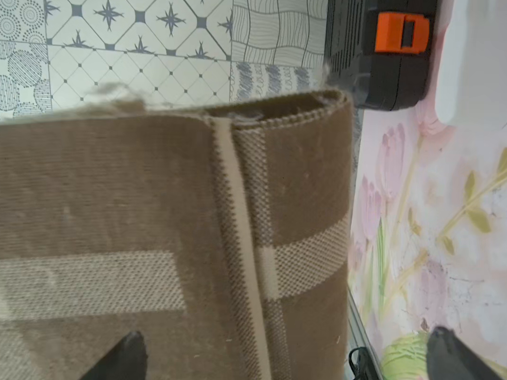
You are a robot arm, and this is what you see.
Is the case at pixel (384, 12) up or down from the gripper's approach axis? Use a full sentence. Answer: To aim directly at the case at pixel (384, 12), the end effector must shift, in its own frame, up.
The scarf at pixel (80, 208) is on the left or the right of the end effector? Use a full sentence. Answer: The scarf at pixel (80, 208) lies to the gripper's left.
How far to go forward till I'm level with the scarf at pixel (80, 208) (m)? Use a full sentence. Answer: Looking down the gripper's axis, the fingertips are behind the scarf at pixel (80, 208) by 0.041 m.
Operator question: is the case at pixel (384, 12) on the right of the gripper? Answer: yes
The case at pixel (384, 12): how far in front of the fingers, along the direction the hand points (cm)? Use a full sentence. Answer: The case at pixel (384, 12) lies ahead of the gripper tips, along the gripper axis, by 30.9 cm.
